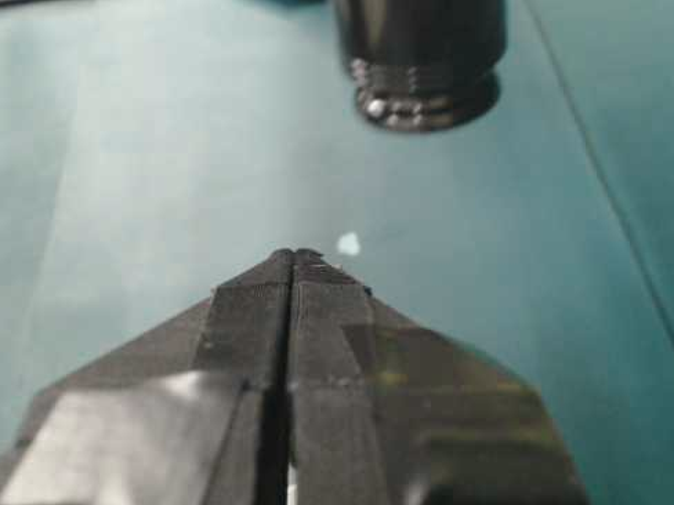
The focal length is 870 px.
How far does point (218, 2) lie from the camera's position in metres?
0.741

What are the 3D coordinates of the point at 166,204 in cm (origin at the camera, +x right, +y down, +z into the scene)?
(-10.8, -3.0, 55.2)

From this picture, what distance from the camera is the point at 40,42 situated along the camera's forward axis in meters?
0.735

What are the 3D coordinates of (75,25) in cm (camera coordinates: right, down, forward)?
(-22.5, -19.6, 74.7)

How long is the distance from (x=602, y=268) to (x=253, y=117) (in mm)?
269

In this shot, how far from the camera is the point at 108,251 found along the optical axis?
52.7 centimetres

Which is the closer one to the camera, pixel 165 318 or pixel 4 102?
pixel 165 318

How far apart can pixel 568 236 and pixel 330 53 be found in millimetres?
260

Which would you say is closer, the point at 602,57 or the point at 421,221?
the point at 421,221

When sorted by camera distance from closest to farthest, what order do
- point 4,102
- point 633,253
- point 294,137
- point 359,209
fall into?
1. point 633,253
2. point 359,209
3. point 294,137
4. point 4,102

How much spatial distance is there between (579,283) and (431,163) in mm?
133

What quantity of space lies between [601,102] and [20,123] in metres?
0.417

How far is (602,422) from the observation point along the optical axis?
1.291ft

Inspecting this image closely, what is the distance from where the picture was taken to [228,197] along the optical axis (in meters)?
0.548

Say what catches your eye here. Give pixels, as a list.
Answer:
- cup holder [416,14]

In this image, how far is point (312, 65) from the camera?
648mm

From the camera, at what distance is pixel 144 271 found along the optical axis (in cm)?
51.0

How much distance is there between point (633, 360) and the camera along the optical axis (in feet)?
1.366
